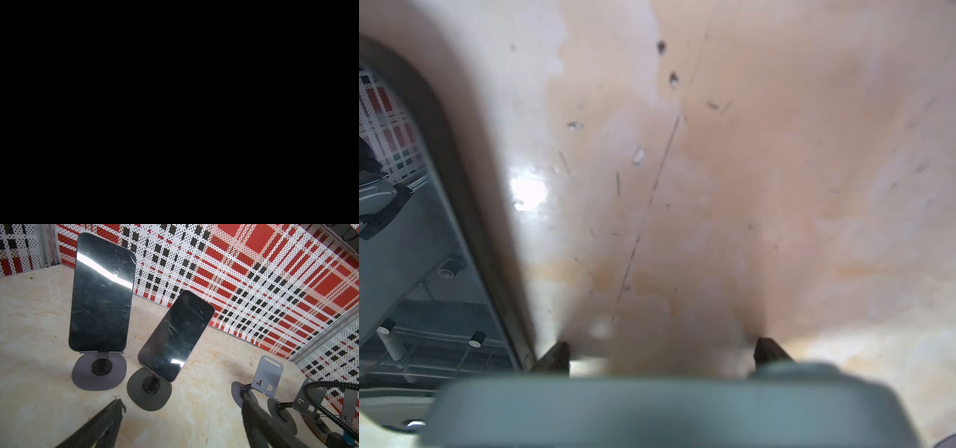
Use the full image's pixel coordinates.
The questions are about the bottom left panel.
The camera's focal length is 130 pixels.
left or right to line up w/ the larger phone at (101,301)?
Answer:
left
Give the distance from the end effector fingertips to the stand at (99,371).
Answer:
approximately 194 mm
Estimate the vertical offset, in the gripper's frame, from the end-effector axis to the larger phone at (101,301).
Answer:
47 mm up
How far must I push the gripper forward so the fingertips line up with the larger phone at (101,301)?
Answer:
approximately 120 mm
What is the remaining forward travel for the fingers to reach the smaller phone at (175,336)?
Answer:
approximately 128 mm
